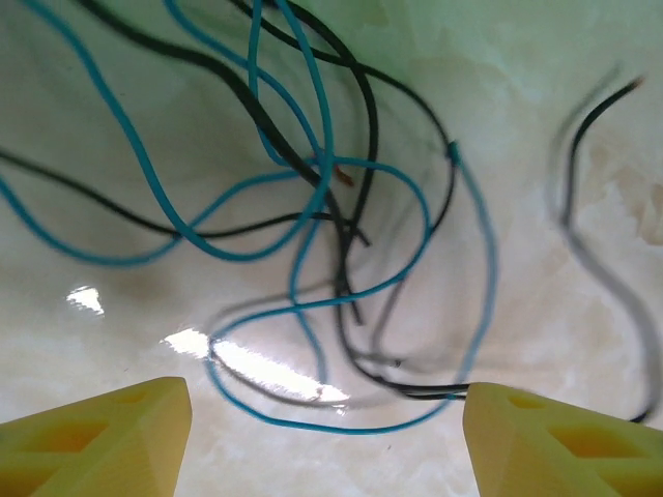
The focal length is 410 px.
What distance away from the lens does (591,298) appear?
0.160 meters

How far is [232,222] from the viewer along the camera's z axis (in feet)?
0.371

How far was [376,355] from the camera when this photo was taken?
0.139m

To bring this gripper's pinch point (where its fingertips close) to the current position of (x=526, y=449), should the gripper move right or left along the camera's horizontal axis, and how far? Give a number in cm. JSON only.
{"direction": "right", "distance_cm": 3.3}

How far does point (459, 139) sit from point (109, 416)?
0.378 feet

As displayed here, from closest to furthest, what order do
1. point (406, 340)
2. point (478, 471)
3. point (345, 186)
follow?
point (478, 471) → point (345, 186) → point (406, 340)

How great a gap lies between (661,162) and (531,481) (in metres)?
0.143

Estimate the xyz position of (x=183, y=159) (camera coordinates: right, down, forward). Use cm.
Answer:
(-3.6, -2.4, 10.5)

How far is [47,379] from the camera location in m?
0.111

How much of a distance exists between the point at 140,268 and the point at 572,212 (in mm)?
144

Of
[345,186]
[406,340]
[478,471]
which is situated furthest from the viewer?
[406,340]

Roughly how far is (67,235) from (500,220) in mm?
130

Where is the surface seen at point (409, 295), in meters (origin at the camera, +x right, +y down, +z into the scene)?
(0.028, 0.015, 0.136)

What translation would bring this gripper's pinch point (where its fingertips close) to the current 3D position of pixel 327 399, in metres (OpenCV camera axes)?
(0.000, 0.016, 0.045)

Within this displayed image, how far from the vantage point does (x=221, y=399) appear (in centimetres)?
12.7

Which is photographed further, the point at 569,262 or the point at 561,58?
the point at 569,262

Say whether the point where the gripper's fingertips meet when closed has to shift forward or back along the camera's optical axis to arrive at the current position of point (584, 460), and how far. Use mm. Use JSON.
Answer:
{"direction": "back", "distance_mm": 33}

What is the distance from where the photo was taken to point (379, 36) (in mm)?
110

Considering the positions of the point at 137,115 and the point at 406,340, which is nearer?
the point at 137,115

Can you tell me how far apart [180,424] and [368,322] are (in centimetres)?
6.6

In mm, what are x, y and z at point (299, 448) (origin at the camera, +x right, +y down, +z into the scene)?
(-9, 68, 141)

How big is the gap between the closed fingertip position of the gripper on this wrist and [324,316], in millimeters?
38

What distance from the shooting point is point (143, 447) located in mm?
72

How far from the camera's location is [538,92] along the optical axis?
128mm

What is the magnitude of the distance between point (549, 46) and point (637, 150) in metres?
0.055

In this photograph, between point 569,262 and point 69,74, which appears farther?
point 569,262

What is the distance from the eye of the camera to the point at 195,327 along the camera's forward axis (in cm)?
11.8
